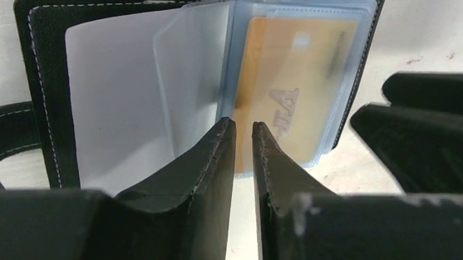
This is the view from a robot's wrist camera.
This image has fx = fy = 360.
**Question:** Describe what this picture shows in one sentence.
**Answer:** Black gripper fingers are over an open black wallet with white and clear inserts and a gold card, on a pale surface.

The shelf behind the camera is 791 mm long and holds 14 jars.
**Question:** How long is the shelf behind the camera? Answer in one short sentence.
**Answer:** The shelf is 791 mm long.

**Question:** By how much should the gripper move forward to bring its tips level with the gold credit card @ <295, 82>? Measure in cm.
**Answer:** 2.8 centimetres

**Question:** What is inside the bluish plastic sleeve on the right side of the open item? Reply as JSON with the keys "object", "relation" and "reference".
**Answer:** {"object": "gold card", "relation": "in", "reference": "bluish plastic sleeve"}

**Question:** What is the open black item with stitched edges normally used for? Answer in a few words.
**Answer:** Carrying cards and cash

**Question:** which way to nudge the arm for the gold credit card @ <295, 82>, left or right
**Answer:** Right

